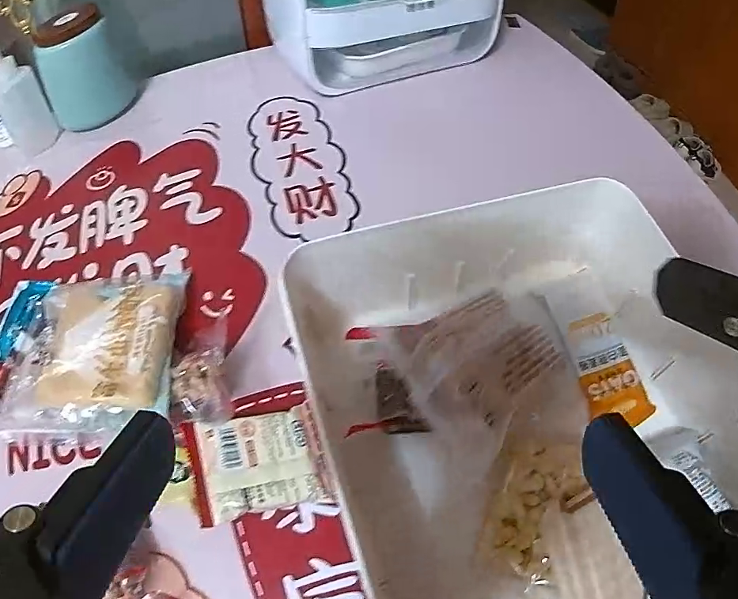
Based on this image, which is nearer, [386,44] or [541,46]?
[386,44]

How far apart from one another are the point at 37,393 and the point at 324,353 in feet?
0.661

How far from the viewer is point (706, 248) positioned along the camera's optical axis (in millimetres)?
381

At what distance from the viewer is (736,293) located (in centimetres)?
10.0

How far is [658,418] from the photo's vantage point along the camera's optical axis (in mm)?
295

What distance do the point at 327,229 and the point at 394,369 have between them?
5.71 inches

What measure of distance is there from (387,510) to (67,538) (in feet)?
0.775

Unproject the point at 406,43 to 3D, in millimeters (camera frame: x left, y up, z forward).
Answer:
(-39, 272, 467)

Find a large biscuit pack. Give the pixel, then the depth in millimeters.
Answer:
[100,352], 291 millimeters

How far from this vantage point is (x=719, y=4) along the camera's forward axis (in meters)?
1.166

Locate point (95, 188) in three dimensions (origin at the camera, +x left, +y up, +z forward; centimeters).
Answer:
(28.3, 11.2, 43.7)

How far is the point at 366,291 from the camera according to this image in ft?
1.064

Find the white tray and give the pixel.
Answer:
[583,198]

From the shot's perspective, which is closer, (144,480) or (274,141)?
(144,480)

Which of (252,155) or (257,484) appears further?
(252,155)

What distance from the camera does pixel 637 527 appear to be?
0.255 feet

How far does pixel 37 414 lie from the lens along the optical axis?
0.258 metres

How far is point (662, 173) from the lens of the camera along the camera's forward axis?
1.424 feet

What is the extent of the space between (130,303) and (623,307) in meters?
0.364

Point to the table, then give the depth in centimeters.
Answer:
[456, 123], 47.3 centimeters
